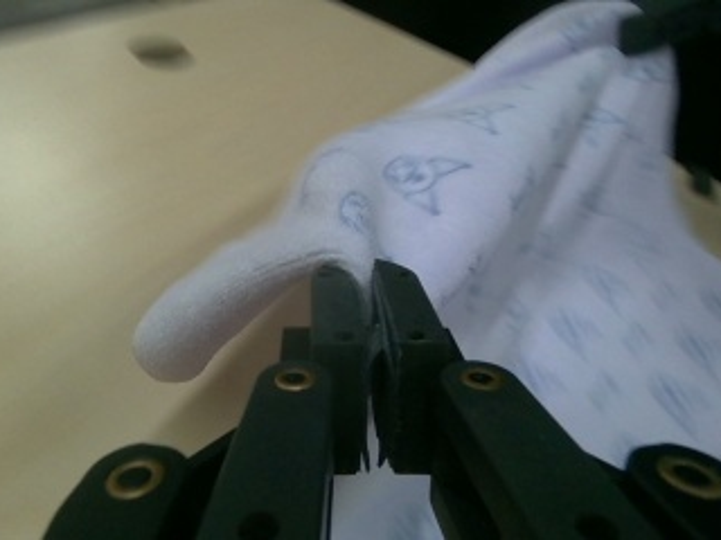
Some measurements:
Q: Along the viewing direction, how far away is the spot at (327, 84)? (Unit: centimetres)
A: 45.2 cm
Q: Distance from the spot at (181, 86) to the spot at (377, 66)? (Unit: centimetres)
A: 20.1 cm
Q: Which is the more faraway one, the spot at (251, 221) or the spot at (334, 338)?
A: the spot at (251, 221)
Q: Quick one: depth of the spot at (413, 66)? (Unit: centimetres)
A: 51.5 cm
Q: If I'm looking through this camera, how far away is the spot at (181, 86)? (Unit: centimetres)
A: 39.9 cm
